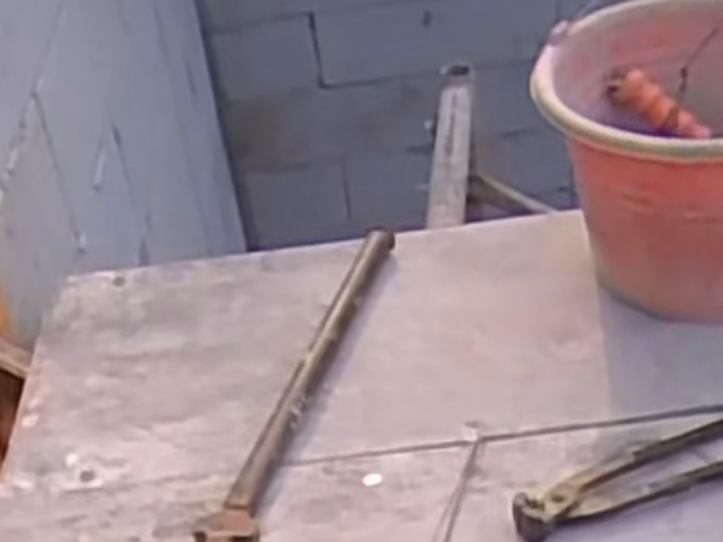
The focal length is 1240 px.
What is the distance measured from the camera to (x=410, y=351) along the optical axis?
41.31 inches

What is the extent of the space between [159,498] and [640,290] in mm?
435

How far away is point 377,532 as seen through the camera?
875mm

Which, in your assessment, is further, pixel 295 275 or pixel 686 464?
pixel 295 275

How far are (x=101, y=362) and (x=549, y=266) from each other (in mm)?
406

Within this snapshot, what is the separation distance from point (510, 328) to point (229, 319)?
0.855 feet

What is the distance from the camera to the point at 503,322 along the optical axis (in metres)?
1.064

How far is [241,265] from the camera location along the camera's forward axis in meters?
1.190

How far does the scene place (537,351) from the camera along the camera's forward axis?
1025 millimetres

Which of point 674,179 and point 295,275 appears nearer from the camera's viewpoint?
point 674,179

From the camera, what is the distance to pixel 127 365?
1.082 meters

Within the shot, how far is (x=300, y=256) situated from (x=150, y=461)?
0.279 meters

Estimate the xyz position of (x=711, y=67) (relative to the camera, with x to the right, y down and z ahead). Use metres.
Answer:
(0.311, -0.181, 1.085)

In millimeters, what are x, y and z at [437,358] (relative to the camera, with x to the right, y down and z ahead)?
(63, 73, 1037)

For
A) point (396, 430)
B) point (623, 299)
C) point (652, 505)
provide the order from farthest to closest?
point (623, 299), point (396, 430), point (652, 505)

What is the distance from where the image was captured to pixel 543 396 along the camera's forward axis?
976mm

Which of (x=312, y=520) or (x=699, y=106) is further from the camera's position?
(x=699, y=106)

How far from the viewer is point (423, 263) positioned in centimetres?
114.9

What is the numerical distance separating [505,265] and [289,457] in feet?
0.986

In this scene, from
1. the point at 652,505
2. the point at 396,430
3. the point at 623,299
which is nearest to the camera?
the point at 652,505

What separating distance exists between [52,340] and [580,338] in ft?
1.519

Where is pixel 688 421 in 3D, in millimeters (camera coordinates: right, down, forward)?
(244, 113, 921)

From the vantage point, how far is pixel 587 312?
42.41 inches
